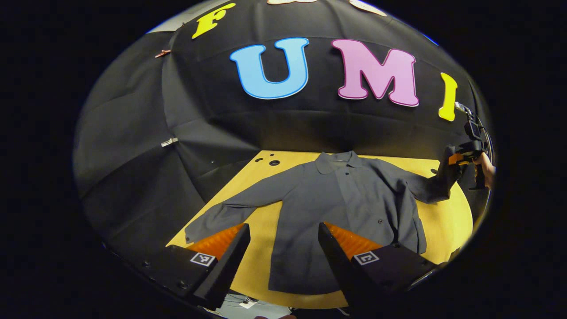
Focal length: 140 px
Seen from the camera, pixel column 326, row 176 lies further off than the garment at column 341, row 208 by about 16 cm.
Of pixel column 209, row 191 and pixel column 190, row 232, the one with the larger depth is pixel column 209, row 191.
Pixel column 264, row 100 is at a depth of 56 cm.
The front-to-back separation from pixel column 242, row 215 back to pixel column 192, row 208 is 30 cm.
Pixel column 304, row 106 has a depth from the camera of 53 cm.
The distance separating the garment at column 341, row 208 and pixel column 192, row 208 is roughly 81 cm.
